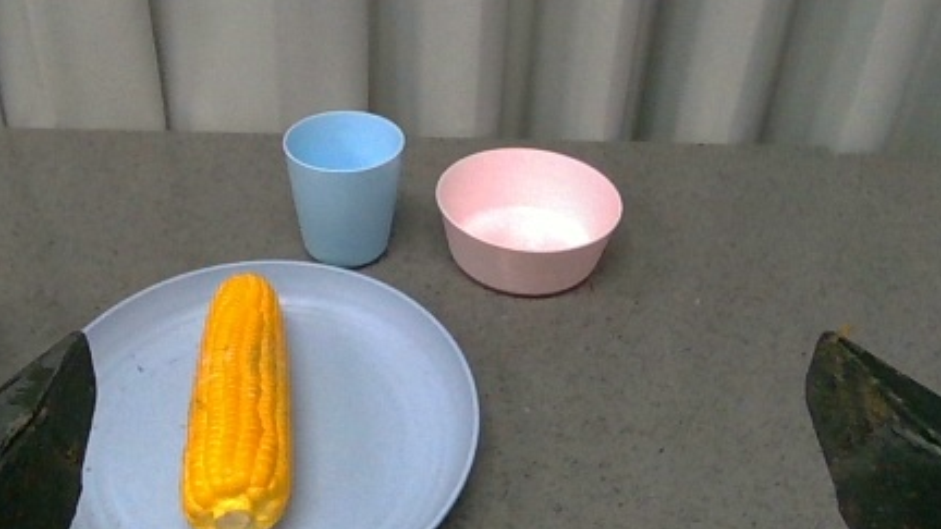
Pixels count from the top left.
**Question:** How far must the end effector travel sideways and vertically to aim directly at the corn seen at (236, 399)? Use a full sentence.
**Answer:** To point right at the corn seen at (236, 399), I need to shift 0.07 metres left and 0.23 metres down.

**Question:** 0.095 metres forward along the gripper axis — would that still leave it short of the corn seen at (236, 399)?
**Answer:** yes

